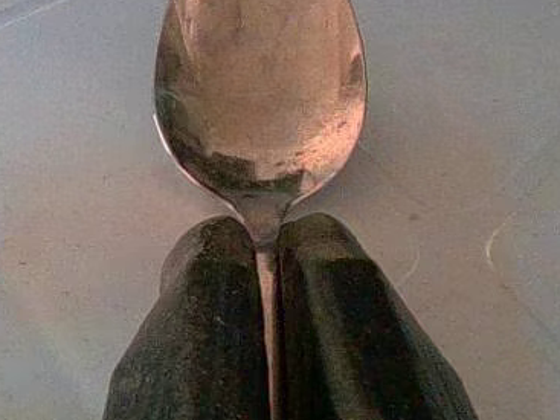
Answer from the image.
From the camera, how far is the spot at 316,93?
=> Roughly 116 mm.
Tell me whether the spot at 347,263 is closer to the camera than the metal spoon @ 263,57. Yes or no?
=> Yes.
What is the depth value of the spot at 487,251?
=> Roughly 123 mm.
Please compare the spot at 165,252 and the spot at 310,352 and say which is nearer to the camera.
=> The spot at 310,352.
